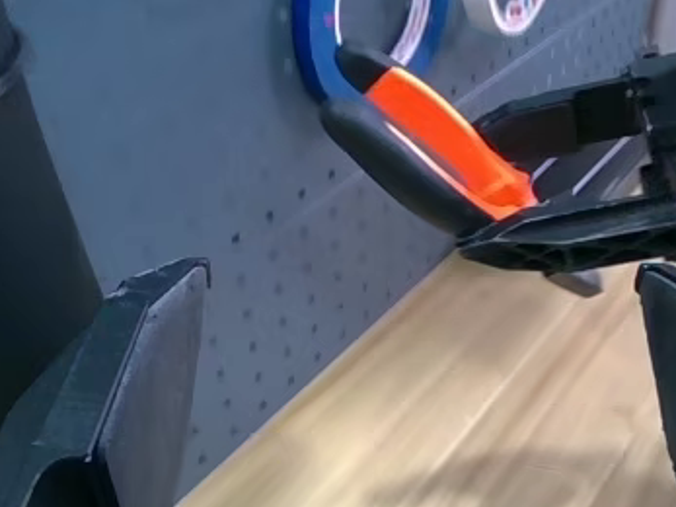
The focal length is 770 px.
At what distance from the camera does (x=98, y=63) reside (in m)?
0.284

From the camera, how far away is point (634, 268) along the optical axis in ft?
1.810

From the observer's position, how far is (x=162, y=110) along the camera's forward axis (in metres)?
0.315

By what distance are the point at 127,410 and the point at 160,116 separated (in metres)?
0.243

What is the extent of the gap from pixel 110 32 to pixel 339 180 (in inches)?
6.80

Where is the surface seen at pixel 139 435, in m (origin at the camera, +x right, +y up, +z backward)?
(-0.024, -0.022, -0.093)

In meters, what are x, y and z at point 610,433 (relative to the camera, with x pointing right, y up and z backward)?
(0.156, -0.103, -0.433)

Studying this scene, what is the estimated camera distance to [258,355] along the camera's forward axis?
0.428 metres

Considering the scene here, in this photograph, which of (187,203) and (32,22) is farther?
(187,203)

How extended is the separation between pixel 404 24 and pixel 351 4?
0.050m

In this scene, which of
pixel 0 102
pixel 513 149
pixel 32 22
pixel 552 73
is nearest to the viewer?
pixel 0 102

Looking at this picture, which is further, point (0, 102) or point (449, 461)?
point (449, 461)

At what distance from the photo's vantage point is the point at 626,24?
704mm

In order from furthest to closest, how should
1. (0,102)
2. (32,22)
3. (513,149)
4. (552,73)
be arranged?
(552,73)
(513,149)
(32,22)
(0,102)

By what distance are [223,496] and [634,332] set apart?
281 mm

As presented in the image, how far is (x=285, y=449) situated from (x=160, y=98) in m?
0.223

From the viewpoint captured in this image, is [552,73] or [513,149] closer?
[513,149]

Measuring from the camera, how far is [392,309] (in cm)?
53.1

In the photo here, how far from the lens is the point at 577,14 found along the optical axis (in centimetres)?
60.8

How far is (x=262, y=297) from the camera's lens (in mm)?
411

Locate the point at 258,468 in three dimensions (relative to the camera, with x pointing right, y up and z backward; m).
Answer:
(-0.046, -0.121, -0.434)

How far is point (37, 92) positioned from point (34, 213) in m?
0.120

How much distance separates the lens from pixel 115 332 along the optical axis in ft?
0.322
